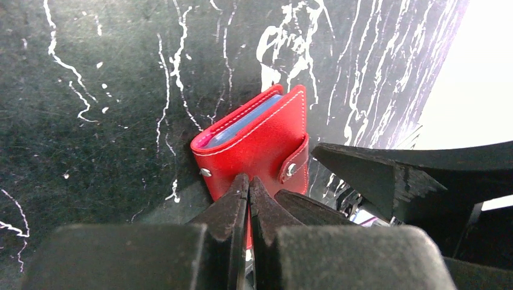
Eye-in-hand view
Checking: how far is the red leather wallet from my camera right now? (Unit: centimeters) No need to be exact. 16 cm
